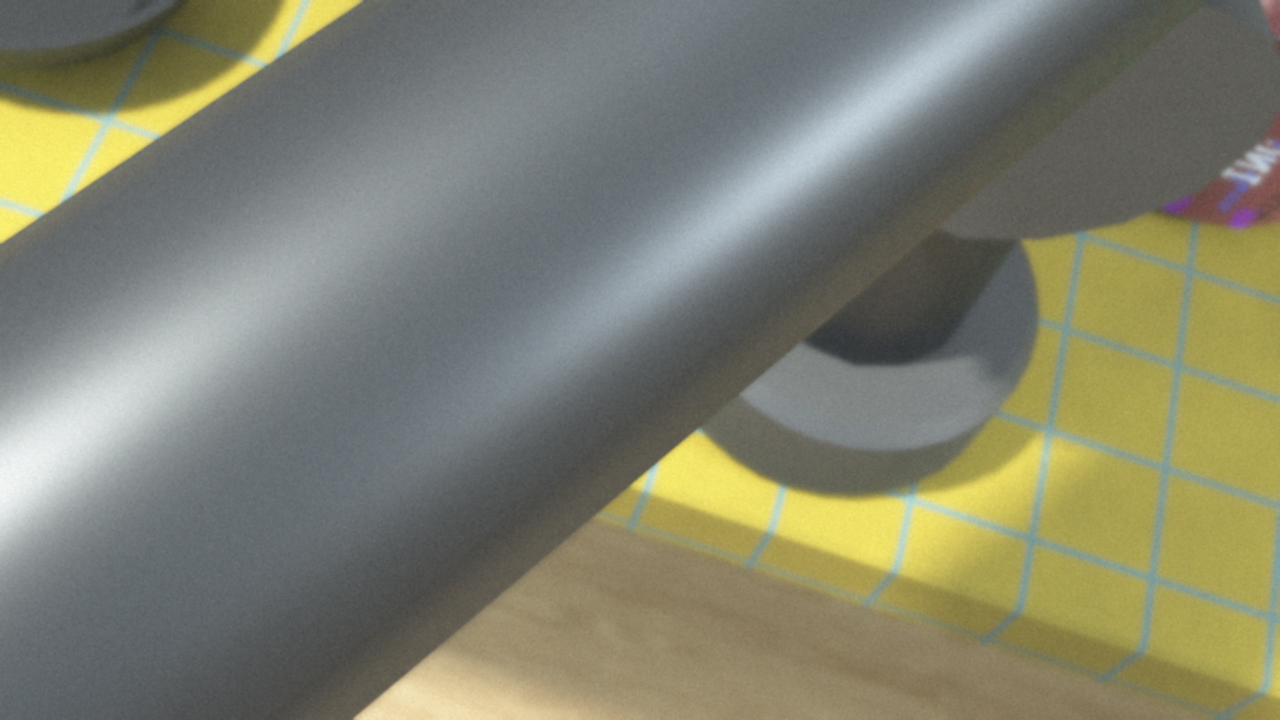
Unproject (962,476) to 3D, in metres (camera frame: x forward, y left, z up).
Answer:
(0.418, -0.082, -0.029)

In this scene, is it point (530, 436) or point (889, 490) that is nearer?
point (530, 436)

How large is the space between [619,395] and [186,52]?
1.066ft

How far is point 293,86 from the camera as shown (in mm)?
146

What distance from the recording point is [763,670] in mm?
1041

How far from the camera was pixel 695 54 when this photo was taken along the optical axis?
14.6cm

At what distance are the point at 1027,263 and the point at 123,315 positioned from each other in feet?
1.024

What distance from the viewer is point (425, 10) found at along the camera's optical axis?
0.150 meters

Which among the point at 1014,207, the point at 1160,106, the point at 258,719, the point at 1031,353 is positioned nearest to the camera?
the point at 258,719

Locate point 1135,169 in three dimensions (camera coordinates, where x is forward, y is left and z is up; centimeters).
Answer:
(29.8, -8.9, 3.4)

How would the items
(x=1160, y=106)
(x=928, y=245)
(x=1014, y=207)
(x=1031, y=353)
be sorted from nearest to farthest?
(x=1160, y=106)
(x=1014, y=207)
(x=928, y=245)
(x=1031, y=353)

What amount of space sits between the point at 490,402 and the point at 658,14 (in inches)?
1.50

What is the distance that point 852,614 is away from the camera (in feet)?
3.507

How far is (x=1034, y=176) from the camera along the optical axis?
11.73 inches

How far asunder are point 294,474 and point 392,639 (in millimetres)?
20

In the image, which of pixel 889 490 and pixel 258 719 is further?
pixel 889 490

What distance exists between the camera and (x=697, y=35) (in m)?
0.147

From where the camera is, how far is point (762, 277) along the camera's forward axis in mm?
153

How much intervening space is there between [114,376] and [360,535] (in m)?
0.023

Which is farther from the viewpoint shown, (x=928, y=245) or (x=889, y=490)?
(x=889, y=490)

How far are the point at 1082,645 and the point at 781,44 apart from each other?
0.973 ft

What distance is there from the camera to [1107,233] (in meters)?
0.463

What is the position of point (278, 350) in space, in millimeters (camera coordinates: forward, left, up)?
(132, 29, 1)
